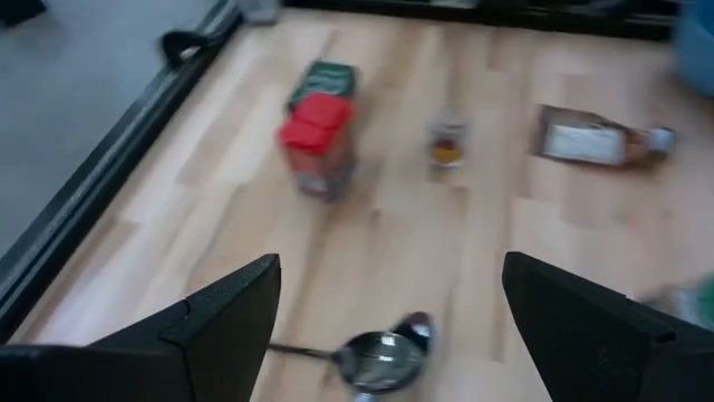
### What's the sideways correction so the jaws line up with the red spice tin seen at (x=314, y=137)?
It's 0.049 meters left.

